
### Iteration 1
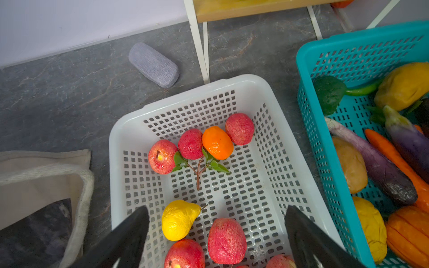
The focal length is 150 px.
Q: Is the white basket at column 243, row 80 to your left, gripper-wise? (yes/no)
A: no

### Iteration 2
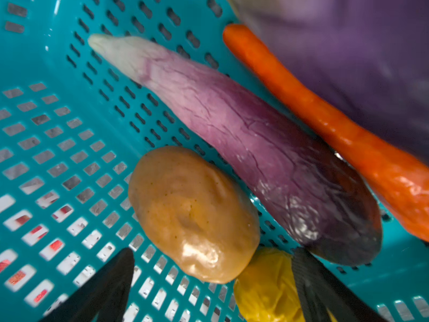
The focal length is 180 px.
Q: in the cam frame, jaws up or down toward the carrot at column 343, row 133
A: up
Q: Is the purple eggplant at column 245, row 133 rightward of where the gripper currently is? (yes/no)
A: yes
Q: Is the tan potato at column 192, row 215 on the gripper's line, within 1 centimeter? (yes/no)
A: no
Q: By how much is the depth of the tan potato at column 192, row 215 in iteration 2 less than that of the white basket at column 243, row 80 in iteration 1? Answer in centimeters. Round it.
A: 15 centimeters
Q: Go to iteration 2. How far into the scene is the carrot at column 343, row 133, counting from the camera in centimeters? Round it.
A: roughly 7 centimeters
